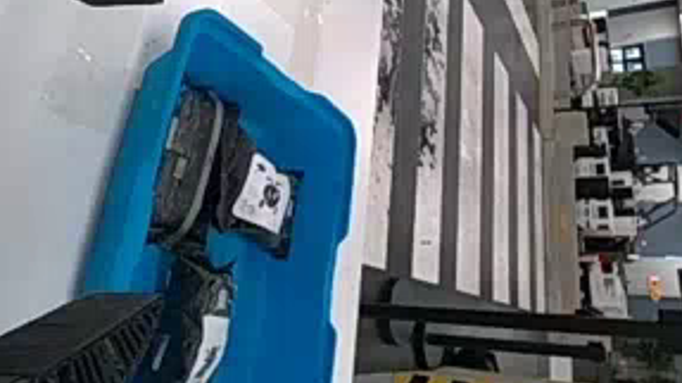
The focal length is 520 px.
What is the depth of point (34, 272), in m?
0.312
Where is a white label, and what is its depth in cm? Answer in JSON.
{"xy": [262, 201], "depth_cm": 43.8}
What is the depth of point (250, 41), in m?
0.398
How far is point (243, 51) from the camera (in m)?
0.398
